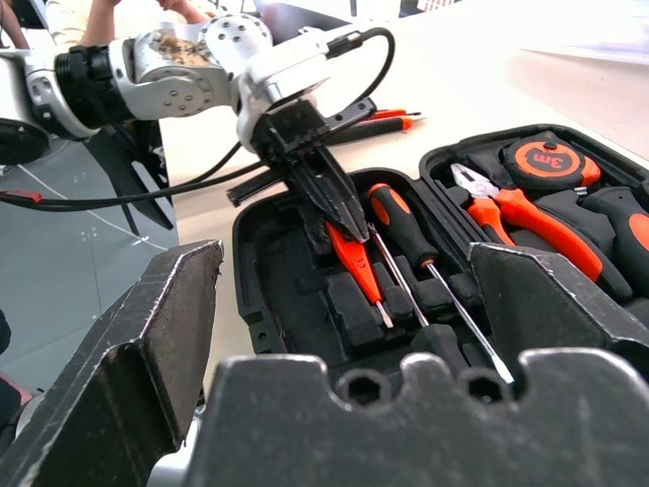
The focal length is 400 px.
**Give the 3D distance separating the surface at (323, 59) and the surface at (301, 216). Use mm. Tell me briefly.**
Roughly 109 millimeters in a straight line.

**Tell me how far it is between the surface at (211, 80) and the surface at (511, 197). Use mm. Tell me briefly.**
Straight line: 230 millimeters.

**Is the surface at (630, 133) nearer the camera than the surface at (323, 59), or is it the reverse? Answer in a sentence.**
The surface at (323, 59) is in front.

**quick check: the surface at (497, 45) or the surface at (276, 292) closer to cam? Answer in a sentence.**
The nearer one is the surface at (276, 292).

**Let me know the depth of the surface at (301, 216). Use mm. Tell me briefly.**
297 millimeters or so.

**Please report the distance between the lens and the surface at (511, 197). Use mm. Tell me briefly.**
276 millimeters.

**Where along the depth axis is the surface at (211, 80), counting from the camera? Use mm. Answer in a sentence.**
The camera is 297 millimeters from the surface at (211, 80).

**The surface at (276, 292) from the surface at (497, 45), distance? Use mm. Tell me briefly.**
Estimated: 482 millimeters.

